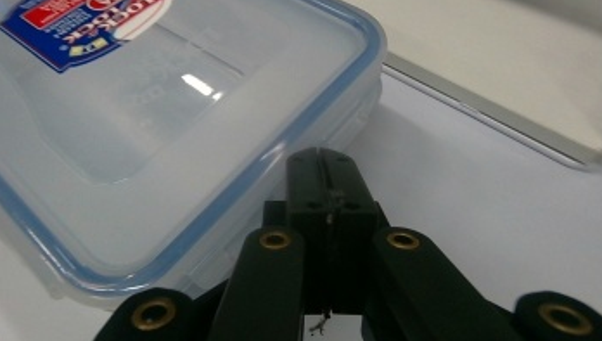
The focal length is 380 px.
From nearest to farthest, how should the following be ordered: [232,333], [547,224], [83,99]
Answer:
[232,333]
[547,224]
[83,99]

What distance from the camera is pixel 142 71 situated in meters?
0.194

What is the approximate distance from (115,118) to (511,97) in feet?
0.631

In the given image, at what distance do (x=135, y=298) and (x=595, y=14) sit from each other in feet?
0.875

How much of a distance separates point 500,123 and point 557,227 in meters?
0.052

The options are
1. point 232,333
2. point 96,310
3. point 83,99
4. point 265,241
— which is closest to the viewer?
point 232,333

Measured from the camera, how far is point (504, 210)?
0.546ft

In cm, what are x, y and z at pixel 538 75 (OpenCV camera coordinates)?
(11.7, -4.7, 19.0)

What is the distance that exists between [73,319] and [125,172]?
0.065m

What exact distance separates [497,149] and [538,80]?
0.041 meters

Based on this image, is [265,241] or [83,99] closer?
[265,241]

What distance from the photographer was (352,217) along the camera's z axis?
0.078m

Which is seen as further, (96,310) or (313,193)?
(96,310)

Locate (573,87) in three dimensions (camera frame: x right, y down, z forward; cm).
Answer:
(13.0, -4.0, 18.6)

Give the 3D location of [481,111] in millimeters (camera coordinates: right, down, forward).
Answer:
(87, -29, 186)

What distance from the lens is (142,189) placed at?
0.549ft

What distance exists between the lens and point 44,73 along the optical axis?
7.49 inches

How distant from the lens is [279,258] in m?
0.068

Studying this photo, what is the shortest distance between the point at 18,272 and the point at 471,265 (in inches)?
7.26

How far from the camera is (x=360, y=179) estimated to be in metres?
0.091

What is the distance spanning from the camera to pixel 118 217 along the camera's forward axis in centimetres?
16.1

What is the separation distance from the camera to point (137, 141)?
178 mm
